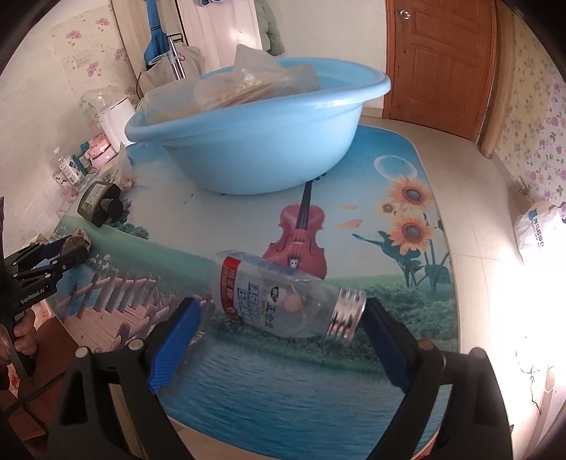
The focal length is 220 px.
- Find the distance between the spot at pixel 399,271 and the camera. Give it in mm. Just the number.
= 134
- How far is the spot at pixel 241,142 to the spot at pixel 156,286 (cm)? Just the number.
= 12.6
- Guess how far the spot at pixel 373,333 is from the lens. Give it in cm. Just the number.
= 8.4
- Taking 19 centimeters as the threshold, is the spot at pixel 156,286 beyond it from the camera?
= No
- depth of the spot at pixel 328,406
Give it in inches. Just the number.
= 3.6
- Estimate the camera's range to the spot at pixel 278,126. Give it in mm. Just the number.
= 116
